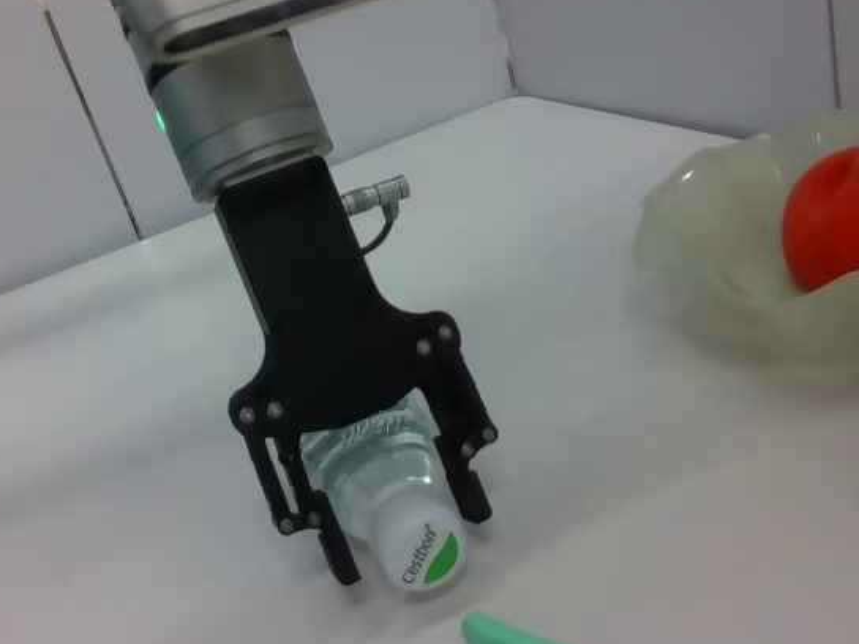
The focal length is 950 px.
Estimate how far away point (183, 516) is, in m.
0.46
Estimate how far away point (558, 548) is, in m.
0.37
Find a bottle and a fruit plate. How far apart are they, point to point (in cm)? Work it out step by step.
Bottle: at (379, 472), depth ≈ 35.6 cm
Fruit plate: at (709, 232), depth ≈ 50.5 cm
Gap across the image ≈ 20.1 cm
Depth gap = 50.5 − 35.6 = 14.9 cm
Total distance = √(gap across the image² + depth gap²) = √(20.1² + 14.9²) = 25.0 cm
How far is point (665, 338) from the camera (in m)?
0.48
